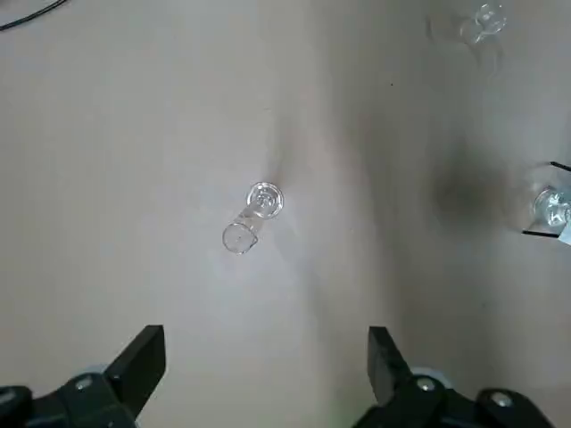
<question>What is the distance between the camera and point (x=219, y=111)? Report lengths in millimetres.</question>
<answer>Somewhere near 538 millimetres.</answer>
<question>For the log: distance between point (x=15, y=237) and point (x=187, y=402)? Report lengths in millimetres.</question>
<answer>The distance is about 425 millimetres.</answer>
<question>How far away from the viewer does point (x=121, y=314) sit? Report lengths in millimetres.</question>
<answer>615 millimetres, roughly.</answer>
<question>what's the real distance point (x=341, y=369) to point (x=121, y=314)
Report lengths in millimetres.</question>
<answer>It's about 406 millimetres.</answer>
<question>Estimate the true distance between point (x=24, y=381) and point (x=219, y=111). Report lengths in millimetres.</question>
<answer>My estimate is 626 millimetres.</answer>
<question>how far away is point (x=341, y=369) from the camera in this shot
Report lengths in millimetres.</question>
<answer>622 millimetres, roughly.</answer>
